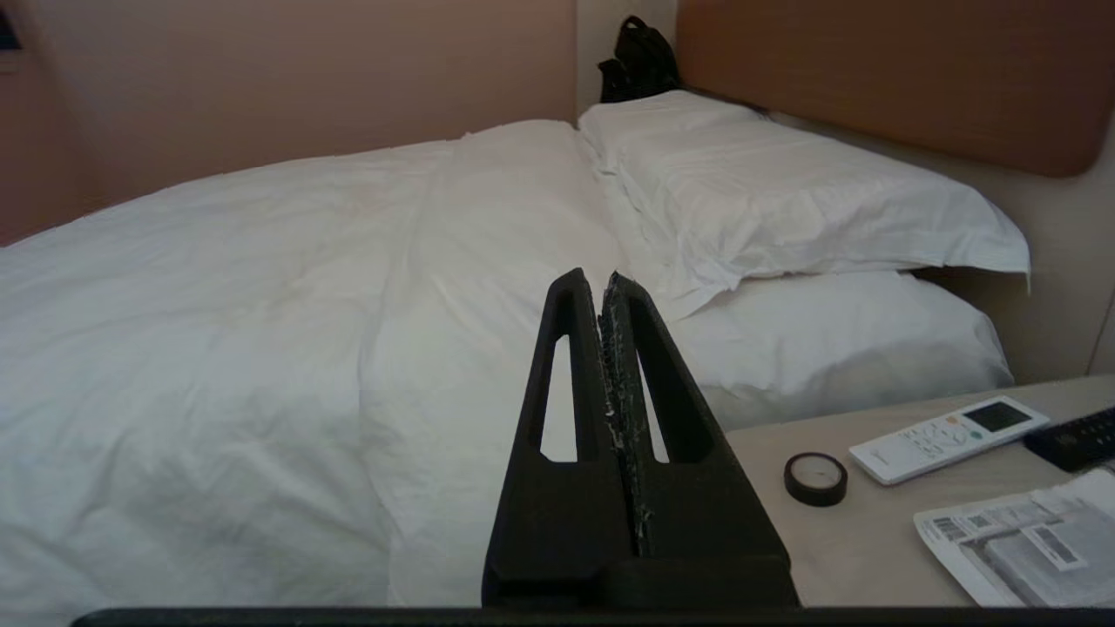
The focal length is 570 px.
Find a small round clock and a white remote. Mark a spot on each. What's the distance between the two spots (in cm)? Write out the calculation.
Small round clock: pixel (815, 478), depth ≈ 53.3 cm
White remote: pixel (947, 438), depth ≈ 54.2 cm
Offset in the image plane ≈ 13.7 cm
Depth offset = 54.2 - 53.3 = 0.9 cm
Distance = √(offset in the image plane² + depth offset²) = √(13.7² + 0.9²) = 13.7 cm
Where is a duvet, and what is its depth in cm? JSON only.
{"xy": [260, 286], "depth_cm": 90.2}
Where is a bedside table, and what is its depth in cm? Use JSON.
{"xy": [870, 540], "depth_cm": 47.7}
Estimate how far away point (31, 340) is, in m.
0.812
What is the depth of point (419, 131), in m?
2.779
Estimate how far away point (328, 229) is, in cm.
117.7
